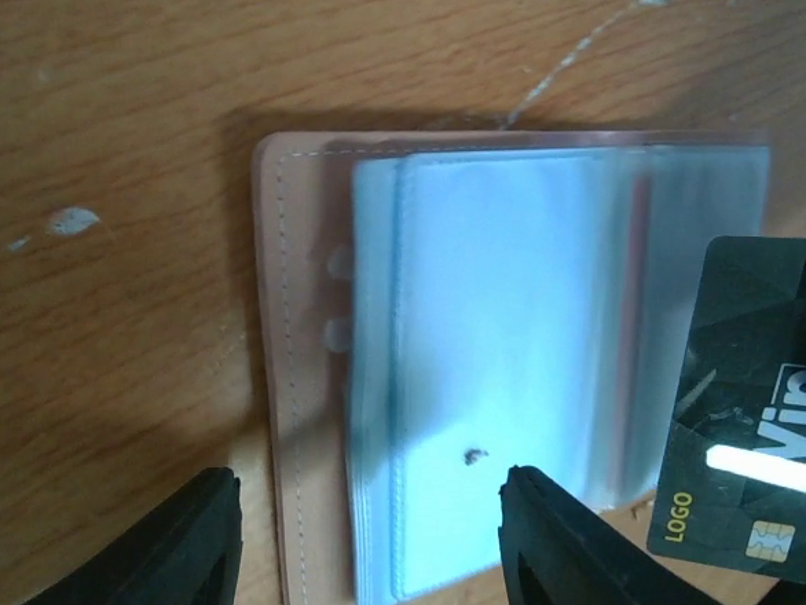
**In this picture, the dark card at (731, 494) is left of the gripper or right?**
right

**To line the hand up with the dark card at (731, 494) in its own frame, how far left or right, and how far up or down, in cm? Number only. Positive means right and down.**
[8.6, 2.2]

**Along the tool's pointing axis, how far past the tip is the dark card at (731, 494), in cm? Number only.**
2.5

